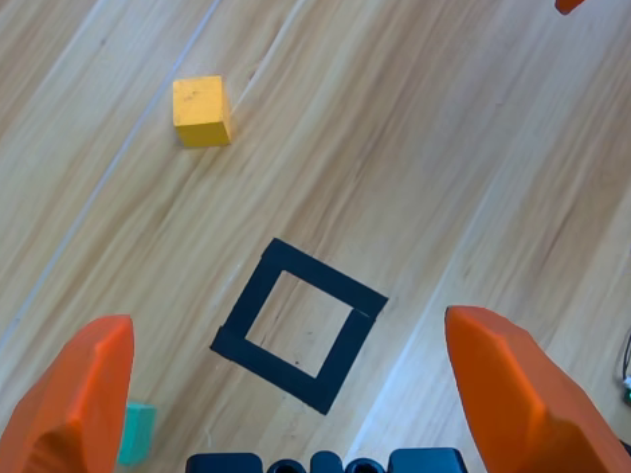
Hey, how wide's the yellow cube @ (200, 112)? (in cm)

4.3 cm

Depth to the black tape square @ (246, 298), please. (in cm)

42.0 cm

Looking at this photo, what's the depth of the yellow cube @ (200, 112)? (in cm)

40.8 cm

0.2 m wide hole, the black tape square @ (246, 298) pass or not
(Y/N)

Y

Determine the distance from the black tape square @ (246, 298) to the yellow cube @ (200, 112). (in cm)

14.9 cm

